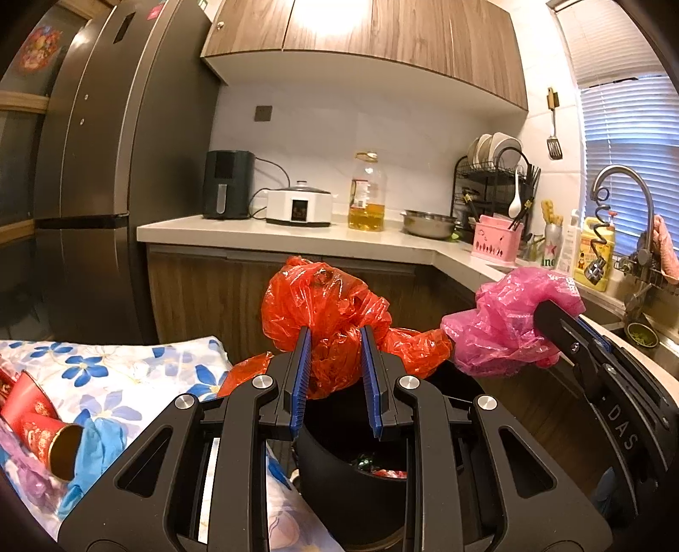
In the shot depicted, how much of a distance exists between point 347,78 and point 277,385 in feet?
4.346

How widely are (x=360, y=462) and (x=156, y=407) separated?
33.2 centimetres

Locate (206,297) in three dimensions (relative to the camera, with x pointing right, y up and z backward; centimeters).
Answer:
(-42.3, -8.7, -76.4)

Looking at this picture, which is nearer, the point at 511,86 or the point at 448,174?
the point at 511,86

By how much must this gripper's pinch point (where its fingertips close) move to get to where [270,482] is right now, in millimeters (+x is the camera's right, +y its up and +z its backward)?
(-68, -185, -65)

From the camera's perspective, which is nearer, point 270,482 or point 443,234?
point 270,482

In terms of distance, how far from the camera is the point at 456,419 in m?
0.062

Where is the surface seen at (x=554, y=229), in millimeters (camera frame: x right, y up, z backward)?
(820, 155, -711)

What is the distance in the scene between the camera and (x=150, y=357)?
0.348 meters

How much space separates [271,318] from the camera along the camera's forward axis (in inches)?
4.99

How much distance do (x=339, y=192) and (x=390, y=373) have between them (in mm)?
1226

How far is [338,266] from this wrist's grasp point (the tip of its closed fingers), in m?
0.640

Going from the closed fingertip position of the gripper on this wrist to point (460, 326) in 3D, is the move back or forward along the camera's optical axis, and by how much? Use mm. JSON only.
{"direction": "forward", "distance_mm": 21}

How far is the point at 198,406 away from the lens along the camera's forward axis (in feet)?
0.204

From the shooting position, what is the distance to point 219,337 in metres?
0.804

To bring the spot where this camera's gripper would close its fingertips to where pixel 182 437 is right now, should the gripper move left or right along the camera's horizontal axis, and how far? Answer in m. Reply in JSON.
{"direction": "left", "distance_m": 0.041}

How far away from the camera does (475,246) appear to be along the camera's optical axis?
0.747 metres

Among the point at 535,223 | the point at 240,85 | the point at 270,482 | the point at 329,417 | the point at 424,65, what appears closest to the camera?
the point at 270,482

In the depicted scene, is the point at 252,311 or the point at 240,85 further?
the point at 240,85

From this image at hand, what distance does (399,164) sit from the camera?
1.221m

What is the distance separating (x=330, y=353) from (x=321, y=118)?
130.2 centimetres

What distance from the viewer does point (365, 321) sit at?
0.410 ft

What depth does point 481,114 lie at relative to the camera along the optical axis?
1085mm

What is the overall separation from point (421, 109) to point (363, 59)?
496mm

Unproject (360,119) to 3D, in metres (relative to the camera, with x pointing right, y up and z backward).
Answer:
(0.121, 0.764, -1.151)

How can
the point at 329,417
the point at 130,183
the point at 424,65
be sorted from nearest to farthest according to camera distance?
the point at 329,417
the point at 130,183
the point at 424,65

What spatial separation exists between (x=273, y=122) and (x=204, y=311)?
95.6 centimetres
